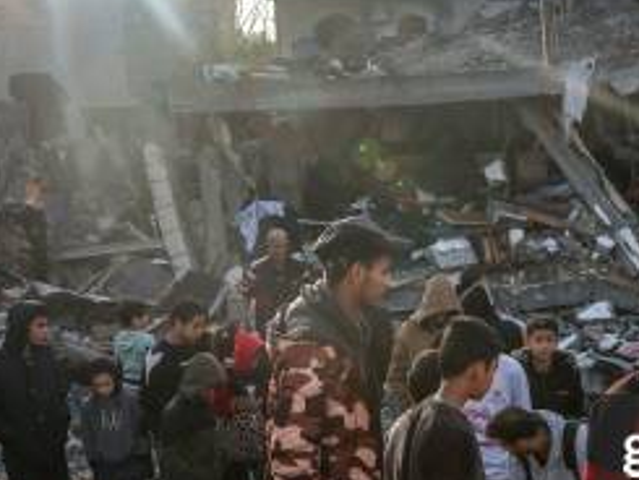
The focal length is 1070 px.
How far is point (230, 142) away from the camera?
13580 millimetres

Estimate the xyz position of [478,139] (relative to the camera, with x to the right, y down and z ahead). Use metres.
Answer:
(2.05, -1.29, 13.76)

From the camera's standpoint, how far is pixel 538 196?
12594 millimetres

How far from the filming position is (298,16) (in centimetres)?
2432

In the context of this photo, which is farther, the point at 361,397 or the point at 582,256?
the point at 582,256

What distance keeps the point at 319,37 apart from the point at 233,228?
1068 centimetres

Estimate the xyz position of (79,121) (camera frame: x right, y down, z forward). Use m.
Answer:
(-4.18, -2.07, 19.75)

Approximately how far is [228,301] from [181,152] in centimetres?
347

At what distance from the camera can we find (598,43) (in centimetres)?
1484

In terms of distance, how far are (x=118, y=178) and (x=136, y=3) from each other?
7220 mm

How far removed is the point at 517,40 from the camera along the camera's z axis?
15963 millimetres

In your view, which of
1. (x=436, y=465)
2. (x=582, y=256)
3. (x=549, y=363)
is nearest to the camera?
(x=436, y=465)

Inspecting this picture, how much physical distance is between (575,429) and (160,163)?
410 inches

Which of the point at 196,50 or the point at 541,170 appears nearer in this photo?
the point at 541,170

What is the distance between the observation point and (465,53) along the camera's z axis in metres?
15.5

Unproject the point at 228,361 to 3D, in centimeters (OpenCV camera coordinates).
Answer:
(-54, 73, 655)

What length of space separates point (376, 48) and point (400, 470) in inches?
624

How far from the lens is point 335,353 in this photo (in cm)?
342

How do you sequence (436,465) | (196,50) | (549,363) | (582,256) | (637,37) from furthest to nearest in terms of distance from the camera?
(196,50) > (637,37) > (582,256) > (549,363) > (436,465)

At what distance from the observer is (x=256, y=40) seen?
32.3 m

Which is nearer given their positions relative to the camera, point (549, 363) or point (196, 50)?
point (549, 363)

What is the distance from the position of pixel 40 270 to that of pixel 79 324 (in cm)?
210

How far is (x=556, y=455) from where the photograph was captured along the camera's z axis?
427 cm
